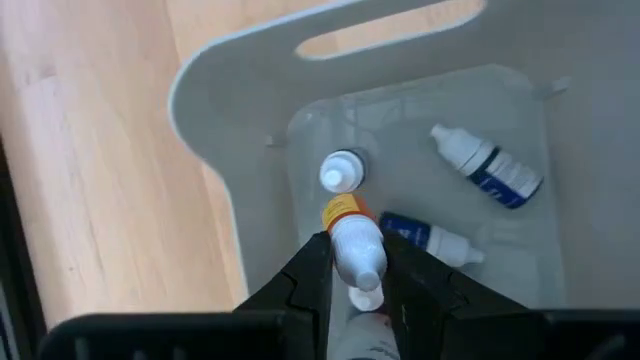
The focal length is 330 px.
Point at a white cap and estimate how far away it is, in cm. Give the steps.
Position in the image: (343, 165)
Opposite edges: (320, 171), (364, 171)
Size in pixels = 364 - 320 = 44 px
Physical size ~ 1.8 cm
Distance from the camera = focal length * physical size / size in pixels = 330 * 1.8 / 44 = 13.5 cm
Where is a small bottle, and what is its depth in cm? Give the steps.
Position in the image: (505, 179)
Opposite edges: (432, 130), (531, 196)
Size in pixels = sqrt((531 - 432)**2 + (196 - 130)**2) = 119 px
Physical size ~ 5.1 cm
Distance from the camera = focal length * physical size / size in pixels = 330 * 5.1 / 119 = 14.1 cm
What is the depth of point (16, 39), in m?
0.218
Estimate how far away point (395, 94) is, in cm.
15.5
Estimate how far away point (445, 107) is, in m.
0.150
